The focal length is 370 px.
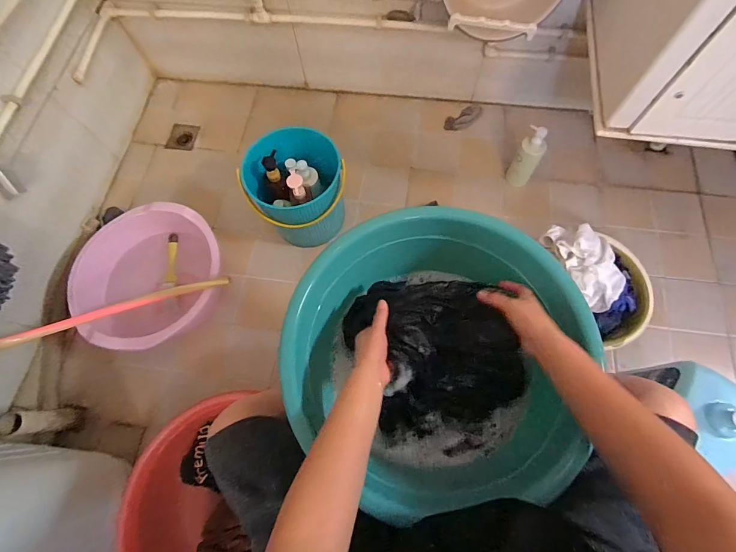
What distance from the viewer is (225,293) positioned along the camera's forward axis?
3.503 ft

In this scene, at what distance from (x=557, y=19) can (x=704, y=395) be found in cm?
101.1

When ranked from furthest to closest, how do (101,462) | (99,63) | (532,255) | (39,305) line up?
1. (99,63)
2. (39,305)
3. (101,462)
4. (532,255)

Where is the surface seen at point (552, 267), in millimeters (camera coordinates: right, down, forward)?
(265, -13, 528)

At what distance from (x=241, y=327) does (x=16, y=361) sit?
1.908 ft

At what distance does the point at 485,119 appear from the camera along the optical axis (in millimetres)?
1306

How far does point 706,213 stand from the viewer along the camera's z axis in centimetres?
115.2

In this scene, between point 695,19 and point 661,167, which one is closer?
point 695,19

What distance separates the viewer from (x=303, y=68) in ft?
4.223

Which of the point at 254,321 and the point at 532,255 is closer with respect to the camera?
the point at 532,255

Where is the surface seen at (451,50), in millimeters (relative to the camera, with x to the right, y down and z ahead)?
(263, -714, 1157)

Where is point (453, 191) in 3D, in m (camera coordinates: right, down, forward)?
(0.284, -0.282, 1.215)

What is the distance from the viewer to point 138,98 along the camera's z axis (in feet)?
4.369

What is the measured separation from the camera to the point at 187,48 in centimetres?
129.3

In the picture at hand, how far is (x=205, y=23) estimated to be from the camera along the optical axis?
119.9cm

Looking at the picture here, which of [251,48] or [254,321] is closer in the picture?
[254,321]

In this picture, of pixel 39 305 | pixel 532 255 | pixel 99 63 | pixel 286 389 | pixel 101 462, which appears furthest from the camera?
pixel 99 63

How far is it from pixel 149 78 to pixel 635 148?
1743 millimetres

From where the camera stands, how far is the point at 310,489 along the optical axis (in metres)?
0.375

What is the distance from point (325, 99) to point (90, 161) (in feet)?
2.633

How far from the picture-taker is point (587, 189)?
1199mm

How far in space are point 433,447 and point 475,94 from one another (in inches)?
46.30

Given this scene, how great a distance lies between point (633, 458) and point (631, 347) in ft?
2.855
